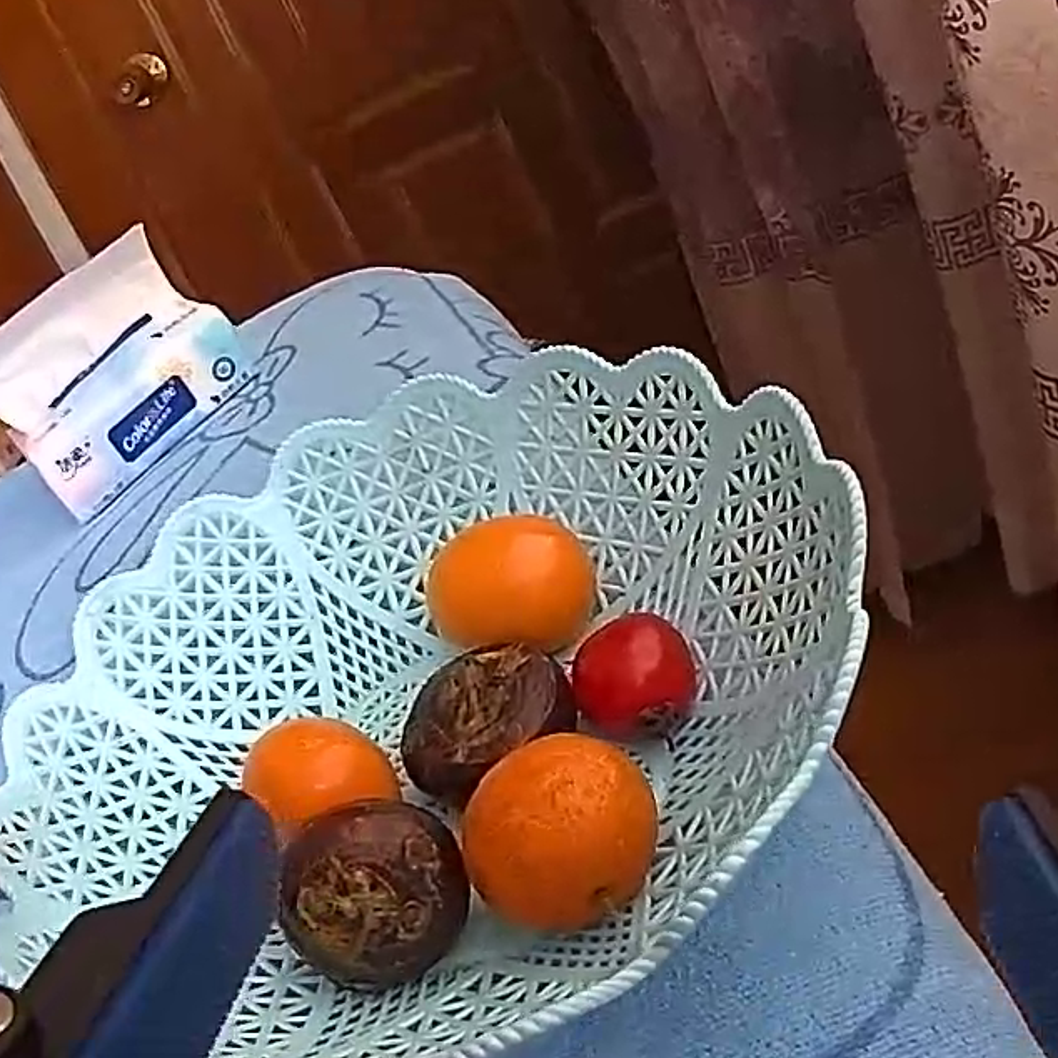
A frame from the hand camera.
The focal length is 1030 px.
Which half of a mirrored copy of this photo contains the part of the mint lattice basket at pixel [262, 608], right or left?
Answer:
Right.
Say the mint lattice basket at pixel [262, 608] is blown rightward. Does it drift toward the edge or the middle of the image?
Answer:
The middle.
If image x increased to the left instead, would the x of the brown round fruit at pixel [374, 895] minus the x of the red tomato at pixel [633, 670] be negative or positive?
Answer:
Positive.
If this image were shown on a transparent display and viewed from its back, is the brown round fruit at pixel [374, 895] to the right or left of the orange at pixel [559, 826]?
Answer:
Right.
